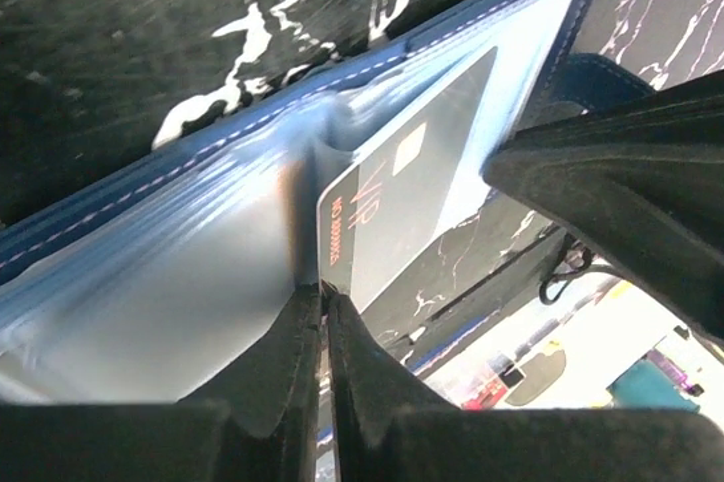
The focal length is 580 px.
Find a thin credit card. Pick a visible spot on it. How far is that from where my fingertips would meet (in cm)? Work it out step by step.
Where the fingertips would meet: at (321, 298), depth ≈ 14.9 cm
Thin credit card: at (381, 205), depth ≈ 13.6 cm
Forward = object depth - fingertip depth = 13.6 - 14.9 = -1.3 cm
Right of the fingertips ≈ 1.4 cm
Down from the fingertips ≈ -2.4 cm
Total distance = sqrt(forward^2 + right^2 + down^2) = sqrt((-1.3)^2 + 1.4^2 + (-2.4)^2) = 3.1 cm
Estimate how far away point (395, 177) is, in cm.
13.1
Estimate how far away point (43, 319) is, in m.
0.092
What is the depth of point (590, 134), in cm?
14.8
